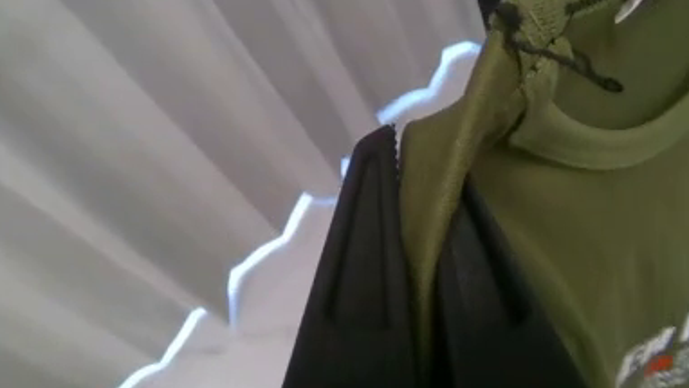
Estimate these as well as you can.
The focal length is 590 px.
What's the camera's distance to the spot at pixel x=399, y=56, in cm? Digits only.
151.4
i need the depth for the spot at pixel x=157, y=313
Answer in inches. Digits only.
55.4
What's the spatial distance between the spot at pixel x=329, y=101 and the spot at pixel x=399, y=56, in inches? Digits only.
10.2
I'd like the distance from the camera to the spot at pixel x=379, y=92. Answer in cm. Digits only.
154.7
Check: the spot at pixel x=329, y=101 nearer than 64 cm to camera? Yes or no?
no
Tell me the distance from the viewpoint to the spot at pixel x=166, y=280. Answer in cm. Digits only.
132.8
